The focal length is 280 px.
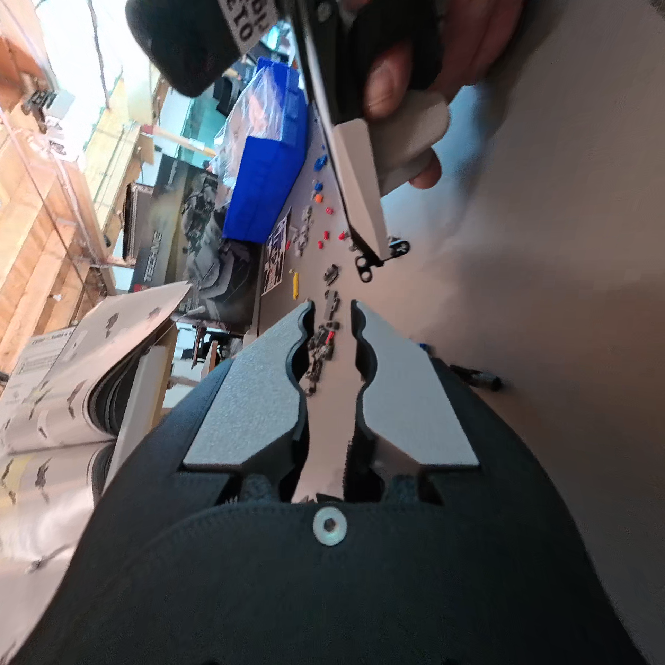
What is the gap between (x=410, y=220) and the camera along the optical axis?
0.685 ft

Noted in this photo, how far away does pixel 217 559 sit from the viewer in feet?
0.15

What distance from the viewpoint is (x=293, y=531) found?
0.05m

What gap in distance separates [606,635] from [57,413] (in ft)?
1.44

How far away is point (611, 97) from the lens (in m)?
0.11

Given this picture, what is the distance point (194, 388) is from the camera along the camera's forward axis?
0.271 feet

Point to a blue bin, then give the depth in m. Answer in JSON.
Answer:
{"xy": [266, 173], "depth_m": 0.514}

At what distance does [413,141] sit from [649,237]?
0.10m

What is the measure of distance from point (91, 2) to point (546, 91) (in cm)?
694.5

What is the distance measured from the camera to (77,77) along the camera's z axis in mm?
4267

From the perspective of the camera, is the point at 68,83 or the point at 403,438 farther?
the point at 68,83

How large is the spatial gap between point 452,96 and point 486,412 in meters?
0.19

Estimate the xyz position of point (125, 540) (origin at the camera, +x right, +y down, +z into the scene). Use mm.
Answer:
(-38, 38, 51)

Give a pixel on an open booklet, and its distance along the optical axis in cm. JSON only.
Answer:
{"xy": [82, 360], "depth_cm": 39.1}

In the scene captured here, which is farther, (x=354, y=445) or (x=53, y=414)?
(x=53, y=414)

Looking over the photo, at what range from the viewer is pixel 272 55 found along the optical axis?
1.52m

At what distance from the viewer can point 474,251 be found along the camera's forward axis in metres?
0.15

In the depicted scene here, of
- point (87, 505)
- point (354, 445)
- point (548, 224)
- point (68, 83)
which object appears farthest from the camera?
point (68, 83)

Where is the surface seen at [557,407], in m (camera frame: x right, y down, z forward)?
(0.088, 0.029, 0.109)
